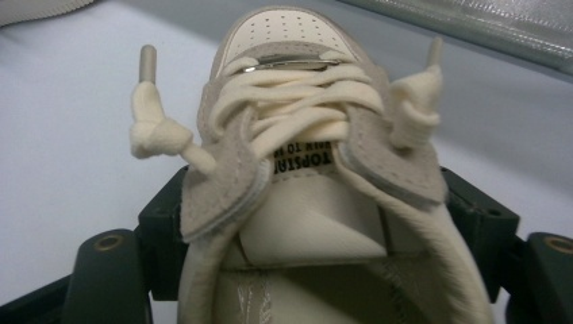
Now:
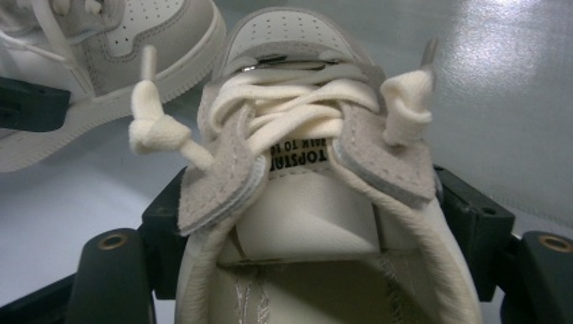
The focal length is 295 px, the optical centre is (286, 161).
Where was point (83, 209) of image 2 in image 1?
[79, 19]
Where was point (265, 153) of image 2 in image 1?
moved
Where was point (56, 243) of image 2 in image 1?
[53, 42]
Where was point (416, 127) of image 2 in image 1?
moved
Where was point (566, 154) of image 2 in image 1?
out of view
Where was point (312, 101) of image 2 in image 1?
moved
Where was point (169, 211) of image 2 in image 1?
on the gripper
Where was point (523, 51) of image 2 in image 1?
out of view
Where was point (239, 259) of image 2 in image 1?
on the gripper
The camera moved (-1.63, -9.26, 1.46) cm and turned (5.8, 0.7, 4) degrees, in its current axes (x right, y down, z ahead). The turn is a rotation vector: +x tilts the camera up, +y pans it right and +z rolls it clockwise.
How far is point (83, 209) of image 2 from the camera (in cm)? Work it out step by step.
Same point in image 1: (79, 19)
Lens distortion: small
Without the rotation = (79, 19) rotated by (-5.8, -0.7, -4) degrees = (74, 67)
Parallax in y = 67 − 209 = -142 px
Pixels from centre = 67 − 161 = -94 px
Depth = (focal length × move down − pixels from centre × move ahead) / parallax = (295 × (-9.26) − (-94) × 1.46) / (-142) = (-2731.7 − (-137.24)) / (-142) = -2594.46 / (-142) = 18.3 cm
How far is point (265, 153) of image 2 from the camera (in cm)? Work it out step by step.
Same point in image 1: it moved, so can't triangulate
Estimated depth ≈ 6.3 cm
